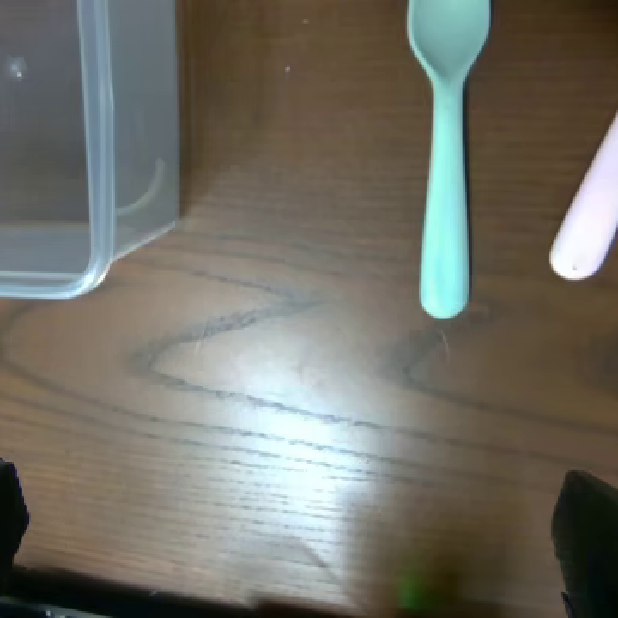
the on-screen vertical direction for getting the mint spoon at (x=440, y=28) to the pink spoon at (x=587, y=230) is down
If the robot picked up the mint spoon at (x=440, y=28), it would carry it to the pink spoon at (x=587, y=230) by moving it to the right in the frame.
